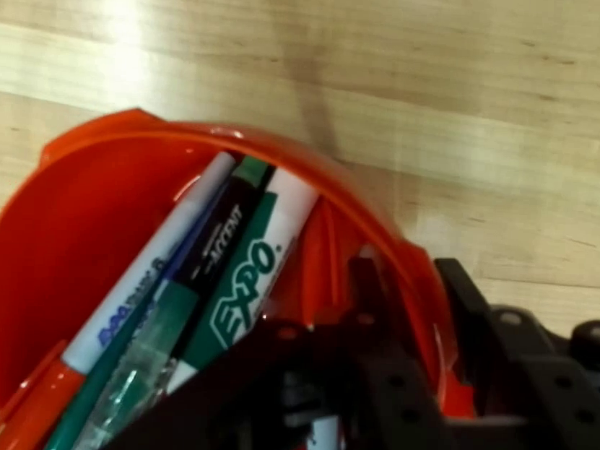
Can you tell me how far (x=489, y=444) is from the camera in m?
0.09

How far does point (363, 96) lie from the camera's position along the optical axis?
203 millimetres

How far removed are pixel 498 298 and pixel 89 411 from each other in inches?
6.32

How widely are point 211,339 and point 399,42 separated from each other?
12.7 cm

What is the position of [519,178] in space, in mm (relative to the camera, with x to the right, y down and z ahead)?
(85, -18, 204)

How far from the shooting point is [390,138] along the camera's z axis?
206mm

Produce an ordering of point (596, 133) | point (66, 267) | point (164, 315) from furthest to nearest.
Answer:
point (596, 133)
point (66, 267)
point (164, 315)

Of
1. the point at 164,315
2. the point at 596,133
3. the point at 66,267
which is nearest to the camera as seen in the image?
the point at 164,315

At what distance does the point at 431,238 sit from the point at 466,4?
0.289ft

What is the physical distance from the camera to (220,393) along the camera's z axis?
98mm

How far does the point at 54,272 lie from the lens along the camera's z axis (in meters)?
0.17

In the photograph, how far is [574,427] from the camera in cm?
8.2

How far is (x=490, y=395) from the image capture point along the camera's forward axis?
4.76 inches

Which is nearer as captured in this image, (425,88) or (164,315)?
(164,315)

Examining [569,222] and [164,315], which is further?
[569,222]

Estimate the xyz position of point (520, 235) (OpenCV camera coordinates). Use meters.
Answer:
(0.089, 0.004, 0.210)

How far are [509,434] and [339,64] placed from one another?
148 mm

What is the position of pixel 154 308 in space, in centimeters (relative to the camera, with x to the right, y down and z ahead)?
(-4.0, 2.3, 14.6)

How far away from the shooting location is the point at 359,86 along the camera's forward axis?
0.662 ft

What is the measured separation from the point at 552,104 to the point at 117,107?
16.8 cm

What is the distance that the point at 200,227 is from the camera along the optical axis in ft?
0.51

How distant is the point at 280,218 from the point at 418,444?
92 millimetres

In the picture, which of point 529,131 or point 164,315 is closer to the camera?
point 164,315
